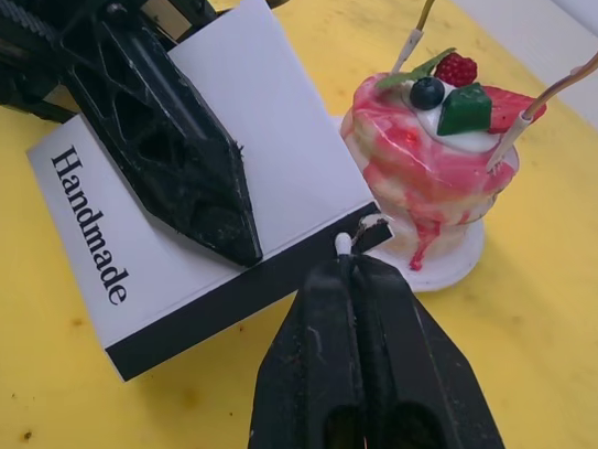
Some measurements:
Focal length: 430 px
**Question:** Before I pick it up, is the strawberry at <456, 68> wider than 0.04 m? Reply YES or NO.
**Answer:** NO

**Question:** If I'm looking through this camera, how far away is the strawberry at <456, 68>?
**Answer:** 0.19 m

